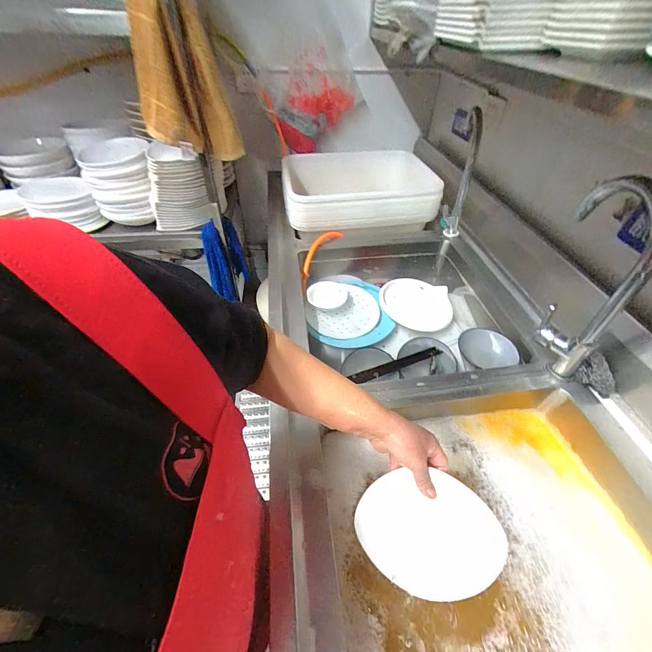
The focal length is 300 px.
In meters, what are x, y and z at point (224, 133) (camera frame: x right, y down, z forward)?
(-0.301, -0.570, 0.899)

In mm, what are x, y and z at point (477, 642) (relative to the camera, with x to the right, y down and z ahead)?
(215, 448, 429)

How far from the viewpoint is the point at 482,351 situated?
74.3 cm

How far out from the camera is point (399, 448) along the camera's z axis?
0.399m

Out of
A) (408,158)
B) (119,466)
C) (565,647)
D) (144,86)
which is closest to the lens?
(119,466)

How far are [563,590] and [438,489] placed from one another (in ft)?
0.906

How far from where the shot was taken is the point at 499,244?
106.0 cm

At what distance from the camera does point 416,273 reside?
104.1 centimetres

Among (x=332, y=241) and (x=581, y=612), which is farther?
(x=332, y=241)

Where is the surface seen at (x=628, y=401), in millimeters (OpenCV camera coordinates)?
(556, 138, 558)

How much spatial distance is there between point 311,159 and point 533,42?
87.5cm

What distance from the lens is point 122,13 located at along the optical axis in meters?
0.649

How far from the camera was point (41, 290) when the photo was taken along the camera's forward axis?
18.5cm

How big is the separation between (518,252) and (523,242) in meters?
0.037

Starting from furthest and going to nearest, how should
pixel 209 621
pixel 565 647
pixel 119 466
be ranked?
pixel 565 647 → pixel 209 621 → pixel 119 466

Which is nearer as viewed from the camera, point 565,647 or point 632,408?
point 565,647

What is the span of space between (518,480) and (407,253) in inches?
27.55

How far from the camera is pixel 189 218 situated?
3.313 feet

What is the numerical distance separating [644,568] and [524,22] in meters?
0.894

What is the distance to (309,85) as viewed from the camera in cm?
117.7

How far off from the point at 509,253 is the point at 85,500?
1.239 meters

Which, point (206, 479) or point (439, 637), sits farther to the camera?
point (439, 637)

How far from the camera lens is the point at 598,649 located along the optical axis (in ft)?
1.372
